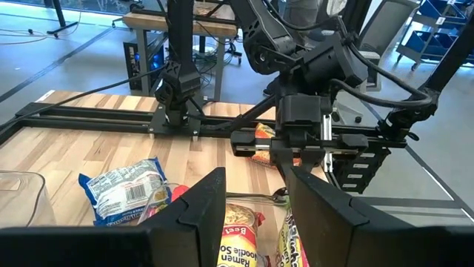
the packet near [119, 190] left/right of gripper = left
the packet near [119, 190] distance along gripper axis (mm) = 248
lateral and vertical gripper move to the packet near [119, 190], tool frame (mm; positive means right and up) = -210, -167
